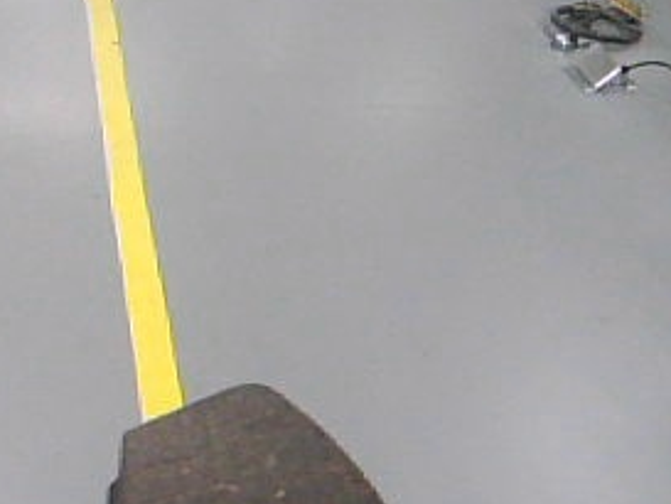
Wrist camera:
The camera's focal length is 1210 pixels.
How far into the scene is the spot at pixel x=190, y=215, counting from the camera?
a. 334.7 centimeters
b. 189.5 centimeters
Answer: b.
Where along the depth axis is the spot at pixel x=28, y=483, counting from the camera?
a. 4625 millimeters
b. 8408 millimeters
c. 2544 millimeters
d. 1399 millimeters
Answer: d.
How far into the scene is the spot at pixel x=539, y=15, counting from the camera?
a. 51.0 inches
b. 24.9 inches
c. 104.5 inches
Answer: c.
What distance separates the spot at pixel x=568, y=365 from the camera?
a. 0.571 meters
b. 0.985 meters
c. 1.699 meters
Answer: c.
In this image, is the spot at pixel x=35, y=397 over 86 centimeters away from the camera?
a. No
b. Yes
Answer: b.
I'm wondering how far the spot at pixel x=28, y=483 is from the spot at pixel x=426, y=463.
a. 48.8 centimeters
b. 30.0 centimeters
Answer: a.
